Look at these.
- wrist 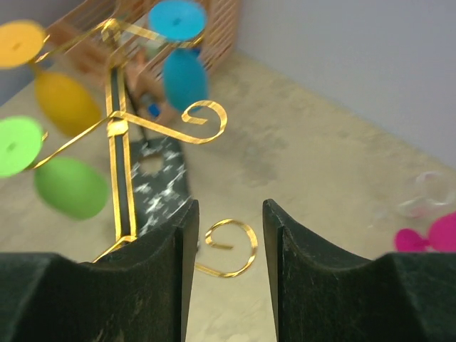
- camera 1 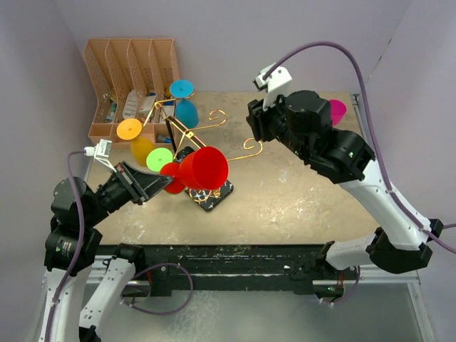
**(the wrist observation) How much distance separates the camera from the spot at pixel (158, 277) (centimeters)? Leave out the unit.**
6.8

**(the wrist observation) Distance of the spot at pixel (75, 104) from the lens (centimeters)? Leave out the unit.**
43.7

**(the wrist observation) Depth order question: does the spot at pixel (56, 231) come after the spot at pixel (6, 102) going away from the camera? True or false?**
false

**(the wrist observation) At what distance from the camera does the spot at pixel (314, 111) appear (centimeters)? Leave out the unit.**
71.0

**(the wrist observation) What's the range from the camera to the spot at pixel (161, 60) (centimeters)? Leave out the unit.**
65.4

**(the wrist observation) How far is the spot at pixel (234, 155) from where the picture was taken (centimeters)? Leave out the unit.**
64.0

